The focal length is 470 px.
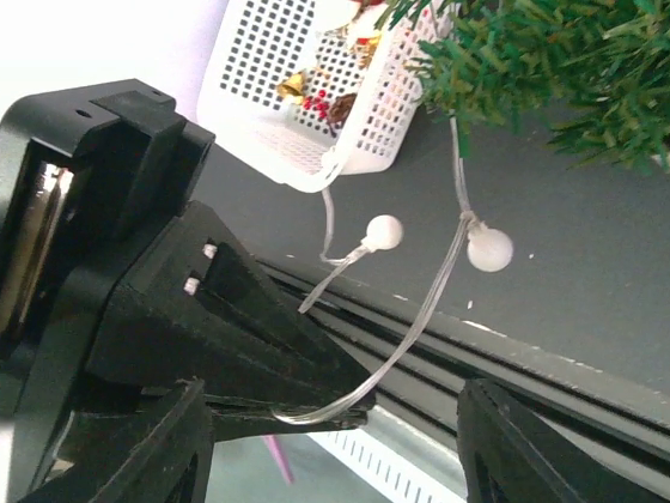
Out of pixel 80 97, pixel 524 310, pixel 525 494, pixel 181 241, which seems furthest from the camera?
pixel 524 310

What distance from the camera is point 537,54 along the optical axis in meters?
0.135

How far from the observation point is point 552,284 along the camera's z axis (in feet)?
1.122

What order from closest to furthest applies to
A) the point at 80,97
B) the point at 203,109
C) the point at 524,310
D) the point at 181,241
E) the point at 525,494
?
the point at 525,494, the point at 80,97, the point at 181,241, the point at 524,310, the point at 203,109

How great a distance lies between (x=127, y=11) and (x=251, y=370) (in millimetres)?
754

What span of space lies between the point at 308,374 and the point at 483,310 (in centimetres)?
28.4

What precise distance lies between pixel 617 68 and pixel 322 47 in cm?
46.7

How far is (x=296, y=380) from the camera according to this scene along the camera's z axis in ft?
0.383

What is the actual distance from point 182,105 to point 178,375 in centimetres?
75.7

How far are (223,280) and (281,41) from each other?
47.4cm

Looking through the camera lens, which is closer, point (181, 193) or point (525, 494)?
point (525, 494)

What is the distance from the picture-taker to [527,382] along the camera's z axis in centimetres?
35.0

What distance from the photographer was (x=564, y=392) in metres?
0.335

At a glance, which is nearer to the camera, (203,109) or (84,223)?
(84,223)

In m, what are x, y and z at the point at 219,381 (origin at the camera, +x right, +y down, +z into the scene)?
(-0.026, 0.030, 0.107)

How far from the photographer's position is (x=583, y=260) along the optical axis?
0.329m

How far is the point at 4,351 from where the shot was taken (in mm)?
93

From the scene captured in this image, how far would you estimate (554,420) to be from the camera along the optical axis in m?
0.334

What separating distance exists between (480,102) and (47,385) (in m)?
0.138

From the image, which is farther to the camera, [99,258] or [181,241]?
[181,241]

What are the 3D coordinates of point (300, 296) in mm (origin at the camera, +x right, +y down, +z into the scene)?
(-39, 51, 537)

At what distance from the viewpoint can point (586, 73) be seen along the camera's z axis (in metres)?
0.131

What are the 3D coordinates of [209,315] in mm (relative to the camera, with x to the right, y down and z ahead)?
(-29, 15, 107)
